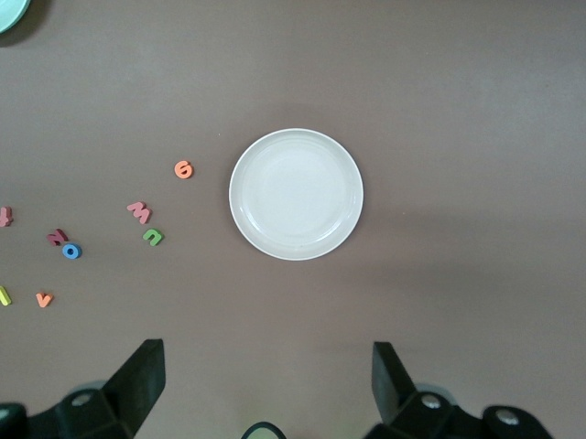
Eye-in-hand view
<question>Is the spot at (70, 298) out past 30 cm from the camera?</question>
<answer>Yes.</answer>
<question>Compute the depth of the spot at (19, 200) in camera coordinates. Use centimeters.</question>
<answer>55.9 cm.</answer>
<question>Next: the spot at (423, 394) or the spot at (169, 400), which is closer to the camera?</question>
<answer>The spot at (423, 394).</answer>
